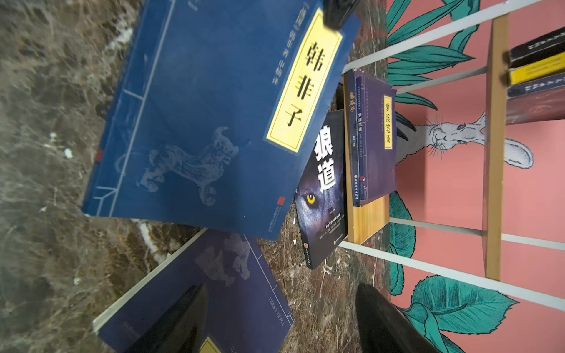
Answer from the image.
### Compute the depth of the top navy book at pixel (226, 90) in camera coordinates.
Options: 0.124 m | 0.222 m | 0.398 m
0.124 m

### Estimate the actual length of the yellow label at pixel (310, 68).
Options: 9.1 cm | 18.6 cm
9.1 cm

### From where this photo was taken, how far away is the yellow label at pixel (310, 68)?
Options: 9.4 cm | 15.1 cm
15.1 cm

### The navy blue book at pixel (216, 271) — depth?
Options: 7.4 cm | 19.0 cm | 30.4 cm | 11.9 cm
19.0 cm

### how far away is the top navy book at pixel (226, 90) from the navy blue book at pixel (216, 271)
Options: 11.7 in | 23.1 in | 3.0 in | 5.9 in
5.9 in

